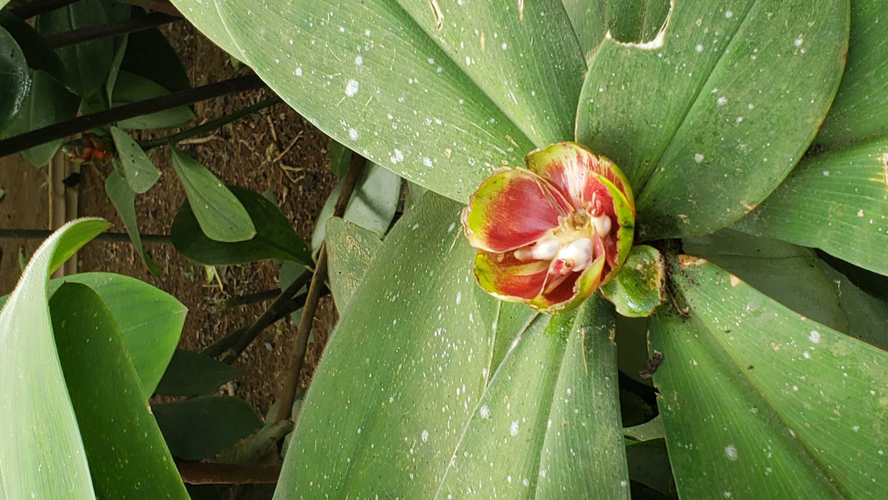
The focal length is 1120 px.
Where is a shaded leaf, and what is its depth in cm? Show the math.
Pixel: (212, 201)
Edge pixels: (170, 149), (242, 240)
Size in pixels = √((242 - 170)² + (240 - 149)²) = 116 px
Physical size ≈ 8.9 cm
Distance from the camera = focal length × physical size / size in pixels = 1120 × 8.9 / 116 = 85.9 cm
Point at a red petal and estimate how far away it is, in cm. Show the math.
Pixel: (512, 211)
Edge pixels: (464, 229), (560, 193)
Size in pixels = √((560 - 464)² + (229 - 193)²) = 103 px
Physical size ≈ 3.4 cm
Distance from the camera = focal length × physical size / size in pixels = 1120 × 3.4 / 103 = 37.0 cm
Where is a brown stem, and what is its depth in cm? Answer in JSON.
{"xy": [77, 127], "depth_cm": 78.5}
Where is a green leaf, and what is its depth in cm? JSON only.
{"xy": [136, 480], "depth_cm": 45.1}
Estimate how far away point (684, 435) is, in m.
0.373
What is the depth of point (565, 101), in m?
0.381
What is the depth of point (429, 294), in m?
0.448
